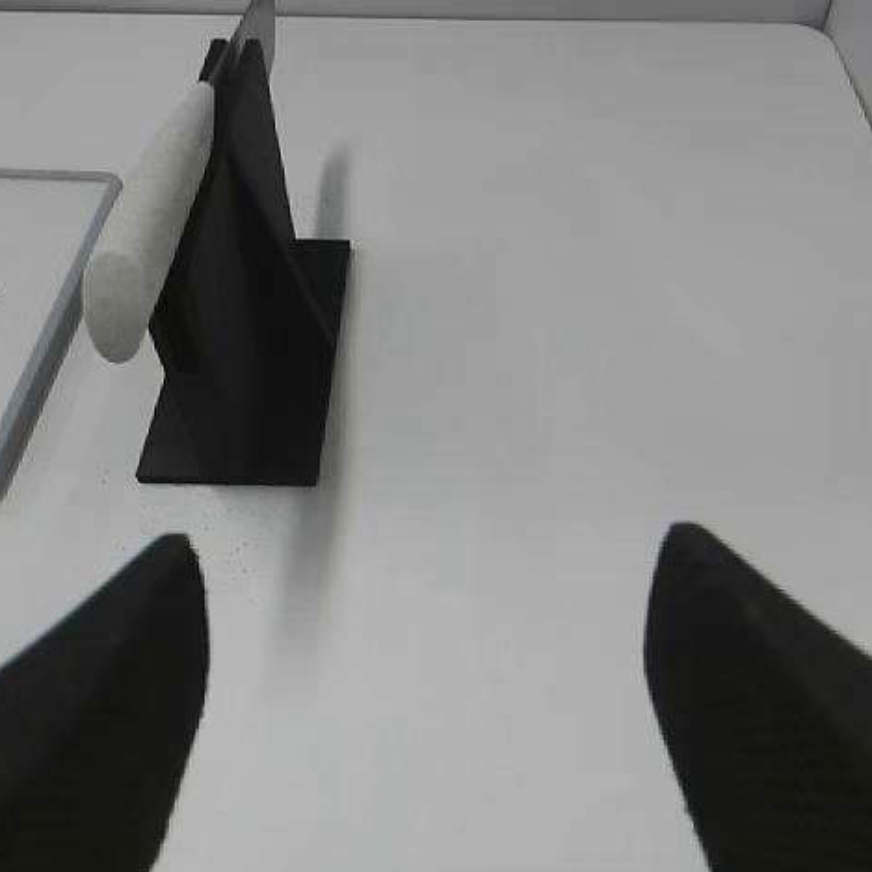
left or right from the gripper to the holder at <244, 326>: left
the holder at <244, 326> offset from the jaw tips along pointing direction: 27.2 cm
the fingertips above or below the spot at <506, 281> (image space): below
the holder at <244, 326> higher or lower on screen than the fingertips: higher
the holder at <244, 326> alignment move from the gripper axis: left 7.5 cm, down 5.5 cm
